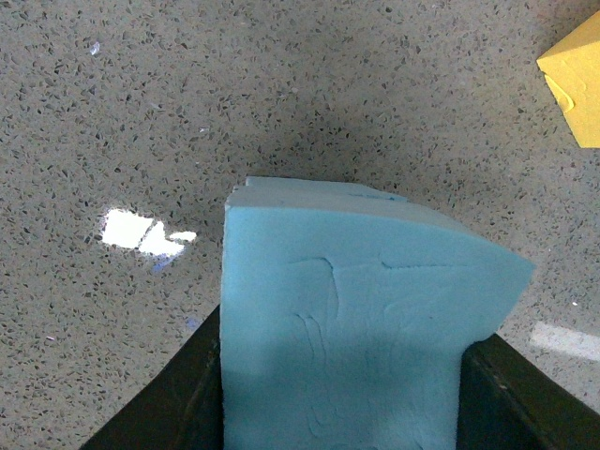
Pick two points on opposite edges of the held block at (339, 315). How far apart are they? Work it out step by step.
True size ≈ 5.6 cm
Edge pixels: (220, 312), (502, 321)
Size in pixels = √((502 − 220)² + (321 − 312)²) = 282 px
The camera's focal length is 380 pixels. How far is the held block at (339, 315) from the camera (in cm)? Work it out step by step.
Depth = focal length × true size ÷ size in pixels = 380 × 5.6 ÷ 282 = 7.5 cm
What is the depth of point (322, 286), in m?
0.069
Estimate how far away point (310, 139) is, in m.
0.186
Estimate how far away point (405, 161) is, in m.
0.196
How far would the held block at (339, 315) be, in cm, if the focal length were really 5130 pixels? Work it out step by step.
Depth = focal length × true size ÷ size in pixels = 5130 × 5.6 ÷ 282 = 101.9 cm
